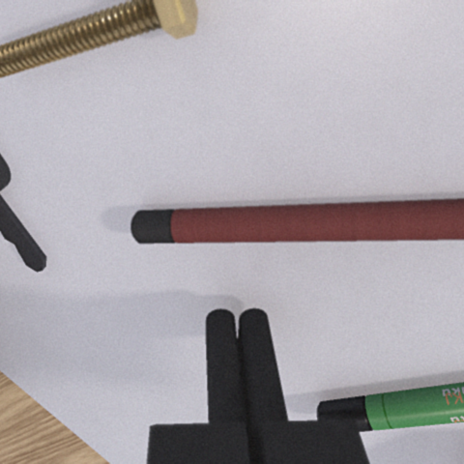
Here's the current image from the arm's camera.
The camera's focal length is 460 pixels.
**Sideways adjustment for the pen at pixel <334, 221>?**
right by 1.8 cm

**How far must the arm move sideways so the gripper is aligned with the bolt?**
left by 2.8 cm

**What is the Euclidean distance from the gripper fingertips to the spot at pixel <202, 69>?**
6.5 cm

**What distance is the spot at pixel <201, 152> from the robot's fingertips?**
4.8 cm

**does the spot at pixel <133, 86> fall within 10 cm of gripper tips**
yes

